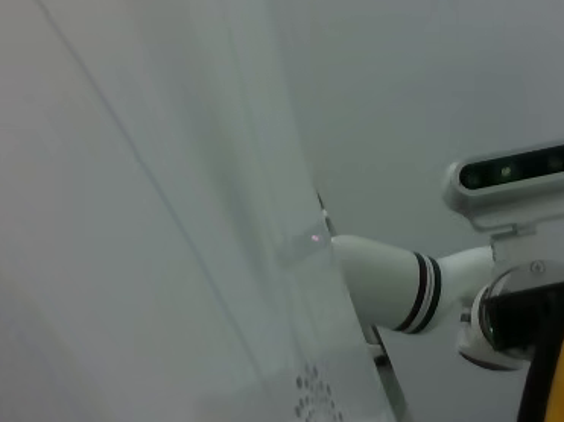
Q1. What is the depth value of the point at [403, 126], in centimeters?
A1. 84.2 cm

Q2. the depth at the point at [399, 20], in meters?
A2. 0.825 m

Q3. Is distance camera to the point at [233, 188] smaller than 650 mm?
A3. yep

